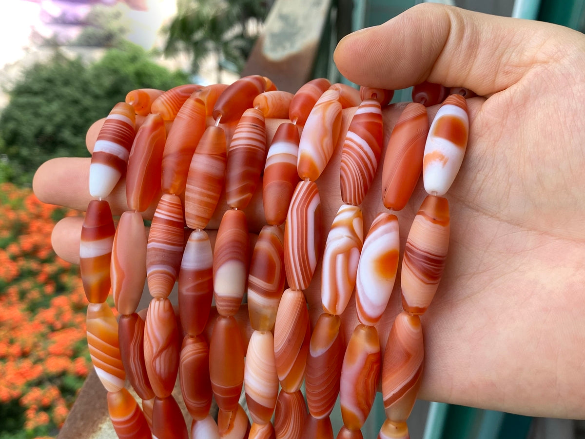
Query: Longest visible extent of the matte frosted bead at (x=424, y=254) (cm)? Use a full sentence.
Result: The maximum extent of the matte frosted bead at (x=424, y=254) is roughly 3.0 cm.
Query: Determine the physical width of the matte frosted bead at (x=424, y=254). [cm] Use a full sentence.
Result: From the image, the width of the matte frosted bead at (x=424, y=254) is estimated at 1.0 cm.
